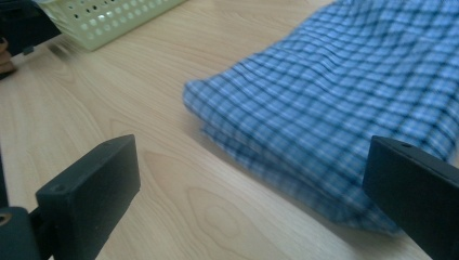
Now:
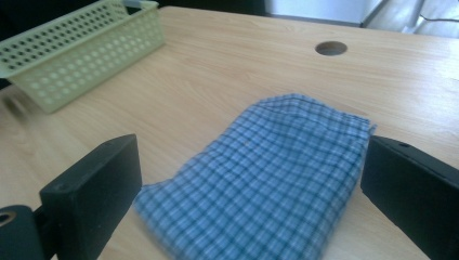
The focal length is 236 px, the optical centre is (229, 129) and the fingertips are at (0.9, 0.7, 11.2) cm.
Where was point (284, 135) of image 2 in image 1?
[373, 23]
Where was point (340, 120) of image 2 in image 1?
out of view
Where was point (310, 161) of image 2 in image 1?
[420, 39]
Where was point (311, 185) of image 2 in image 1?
[423, 66]
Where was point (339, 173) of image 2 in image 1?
out of view
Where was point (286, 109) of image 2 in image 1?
out of view
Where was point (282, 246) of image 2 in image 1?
[389, 132]
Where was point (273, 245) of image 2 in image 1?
[374, 132]
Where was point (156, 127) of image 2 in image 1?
[202, 50]
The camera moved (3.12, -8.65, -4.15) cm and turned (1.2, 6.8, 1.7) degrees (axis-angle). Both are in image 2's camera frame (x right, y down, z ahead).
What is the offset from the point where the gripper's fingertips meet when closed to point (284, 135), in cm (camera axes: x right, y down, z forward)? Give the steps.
Same point in image 1: (373, 23)
Lens distortion: small
Corrected for the turn = (373, 23) rotated by (-1.2, -6.8, -1.7) degrees = (333, 32)
Parallax in y = 32 − 135 = -103 px
Pixels from centre = 32 − 129 = -97 px
Depth = (focal length × move down − pixels from centre × move ahead) ÷ parallax = (236 × (-8.65) − (-97) × (-4.15)) ÷ (-103) = (-2041.4 − 402.55) ÷ (-103) = -2443.95 ÷ (-103) = 23.7 cm
Right of the camera = (x − centre x) × depth ÷ focal length = (284 − 229) × 23.7 ÷ 236 = 5.5 cm
Down from the camera = (y − centre y) × depth ÷ focal length = (135 − 129) × 23.7 ÷ 236 = 0.6 cm
Offset = (right, down, depth) − fingertips = (5.5, 0.6, 23.7) − (0.9, 0.7, 11.2) = (4.6, -0.1, 12.5) cm
If I closed now, would that point be between the fingertips? no
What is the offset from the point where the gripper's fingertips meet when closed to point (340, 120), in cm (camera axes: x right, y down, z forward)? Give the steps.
Same point in image 1: out of view, so can't triangulate
Estimated depth ≈ 22.7 cm
Right of the camera = (x − centre x) × depth ÷ focal length = (340 − 229) × 22.7 ÷ 236 = 10.7 cm
Down from the camera = (y − centre y) × depth ÷ focal length = (120 − 129) × 22.7 ÷ 236 = -0.9 cm
Offset = (right, down, depth) − fingertips = (10.7, -0.9, 22.7) − (0.9, 0.7, 11.2) = (9.8, -1.6, 11.5) cm
If I closed now, would that point be between the fingertips? no
